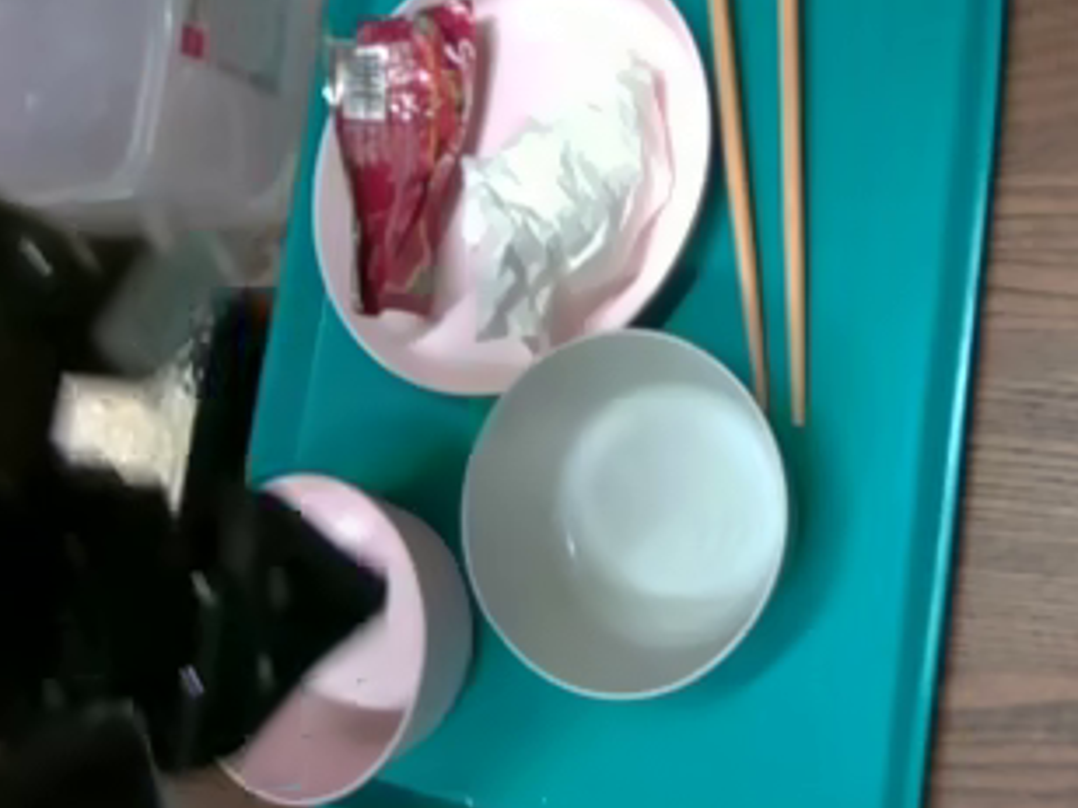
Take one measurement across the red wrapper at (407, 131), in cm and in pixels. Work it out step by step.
True span ≈ 12.4 cm
Edge pixels: (407, 19), (407, 309)
Span in pixels = 309 - 19 = 290 px
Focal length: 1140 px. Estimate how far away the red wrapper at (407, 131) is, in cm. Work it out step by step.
Distance from the camera = focal length · true span / span in pixels = 1140 · 12.4 / 290 = 48.7 cm
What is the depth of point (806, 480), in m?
0.40
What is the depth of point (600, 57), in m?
0.45
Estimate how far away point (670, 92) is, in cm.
43.1
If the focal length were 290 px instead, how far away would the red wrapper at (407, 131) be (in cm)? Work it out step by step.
Distance from the camera = focal length · true span / span in pixels = 290 · 12.4 / 290 = 12.4 cm
